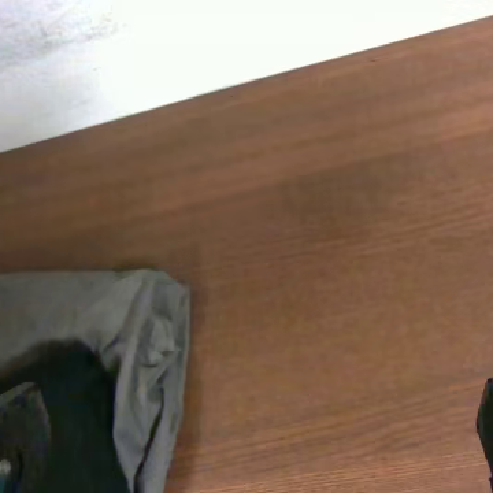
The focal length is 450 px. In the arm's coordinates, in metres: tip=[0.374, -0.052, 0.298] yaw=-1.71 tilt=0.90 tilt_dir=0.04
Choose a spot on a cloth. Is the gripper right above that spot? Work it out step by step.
Cloth: pixel (69, 375)
Where the gripper would land: (345, 438)
Gap right in the picture ≈ -0.220 m
Gap up in the picture ≈ 0.046 m
Picture right, in the arm's axes = (cos(yaw), sin(yaw)) = (cos(-1.71), sin(-1.71)) = (-0.139, -0.990)
Picture up, in the arm's axes = (-sin(yaw), cos(yaw)) = (0.990, -0.139)
Move = gap right × picture right + gap up × picture up = -0.220 × (-0.139, -0.990) + 0.046 × (0.990, -0.139) = (0.076, 0.211) m
New position = tip + move = (0.374, -0.052) + (0.076, 0.211) = (0.450, 0.159) m
Length of the move = √(0.076² + 0.211²) = 0.224 m
Lined up (within 0.02 m)? 0.224 ≥ 0.02, so no
